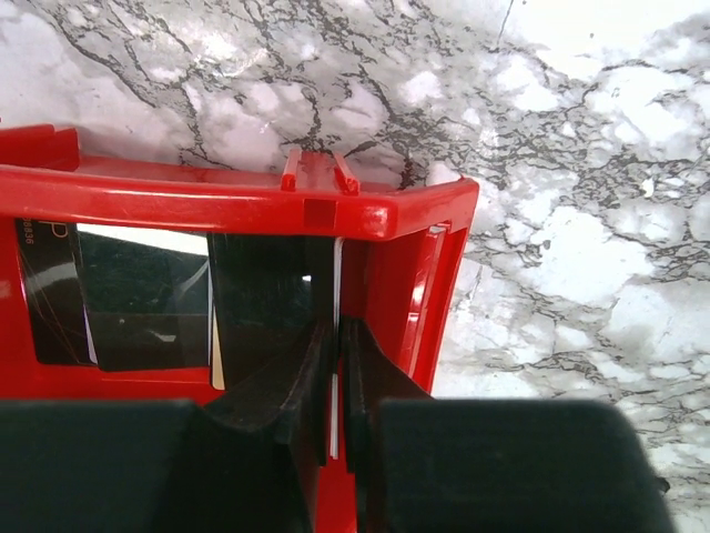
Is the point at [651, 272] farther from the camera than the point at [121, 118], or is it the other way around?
the point at [651, 272]
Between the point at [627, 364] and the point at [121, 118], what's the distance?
0.262 m
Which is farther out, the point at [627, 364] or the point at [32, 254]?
the point at [627, 364]
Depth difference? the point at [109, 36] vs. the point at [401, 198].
0.040 m
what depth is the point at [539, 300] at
0.207 m
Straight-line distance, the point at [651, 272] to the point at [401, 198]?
0.167 m
